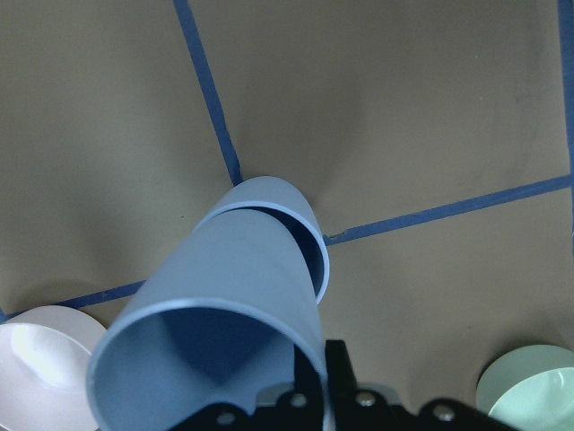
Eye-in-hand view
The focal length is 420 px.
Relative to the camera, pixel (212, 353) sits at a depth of 18.5 cm.
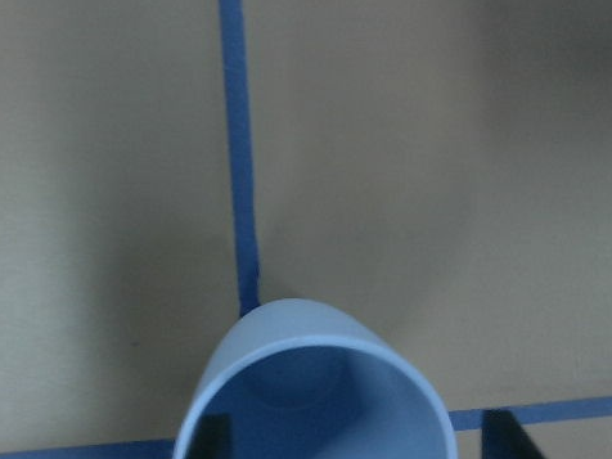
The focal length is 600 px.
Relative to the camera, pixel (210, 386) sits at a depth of 16.9 cm.
